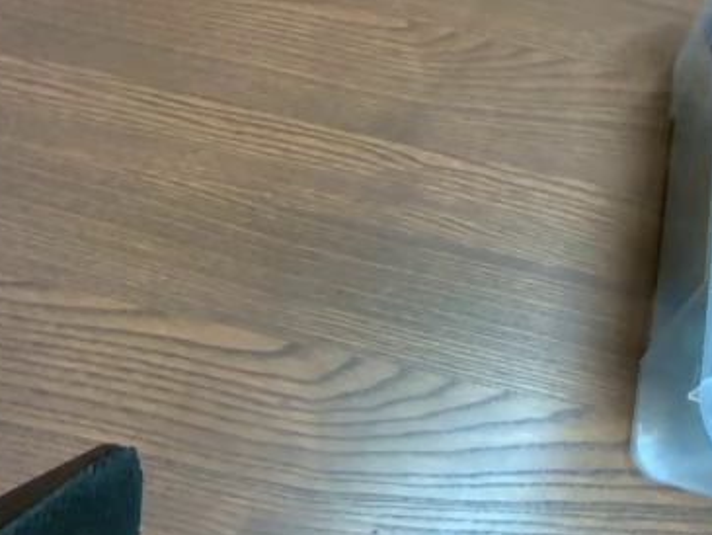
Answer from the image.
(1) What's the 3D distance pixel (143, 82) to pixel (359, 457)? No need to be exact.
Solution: 31 cm
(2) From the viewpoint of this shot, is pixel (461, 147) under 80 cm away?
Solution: yes
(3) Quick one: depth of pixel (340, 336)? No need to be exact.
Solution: 39 cm
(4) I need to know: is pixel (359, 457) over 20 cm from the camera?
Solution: yes
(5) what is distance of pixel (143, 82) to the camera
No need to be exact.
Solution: 48 cm
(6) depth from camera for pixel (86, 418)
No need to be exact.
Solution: 38 cm
